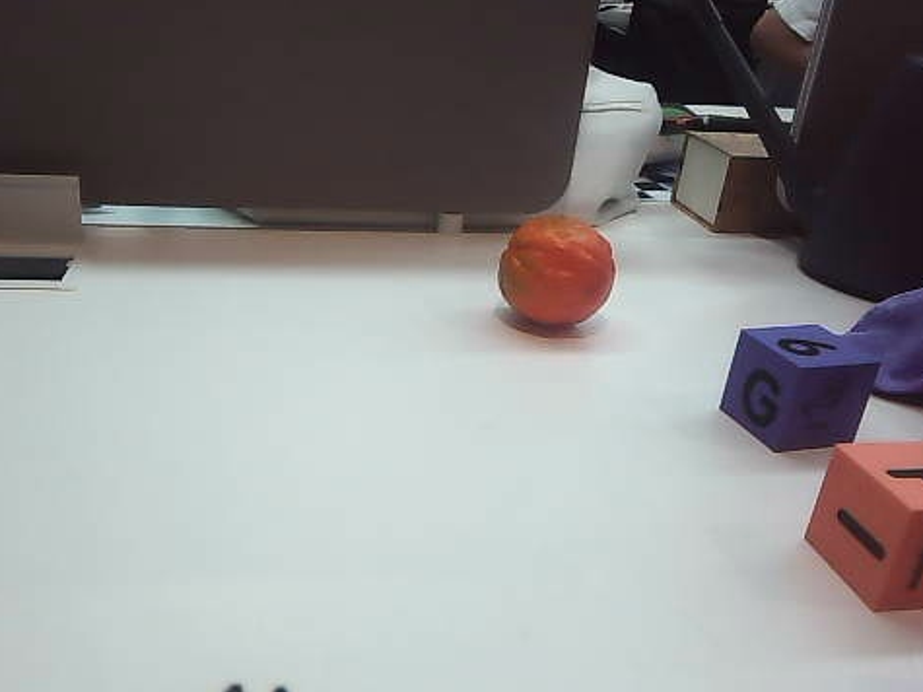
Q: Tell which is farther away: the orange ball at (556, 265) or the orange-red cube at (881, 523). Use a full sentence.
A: Seen from the camera, of the orange ball at (556, 265) and the orange-red cube at (881, 523) the further one is the orange ball.
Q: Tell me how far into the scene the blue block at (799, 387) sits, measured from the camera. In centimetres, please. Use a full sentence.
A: The blue block at (799, 387) appears at a camera distance of 46.2 cm.
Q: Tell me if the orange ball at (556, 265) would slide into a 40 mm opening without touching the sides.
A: No.
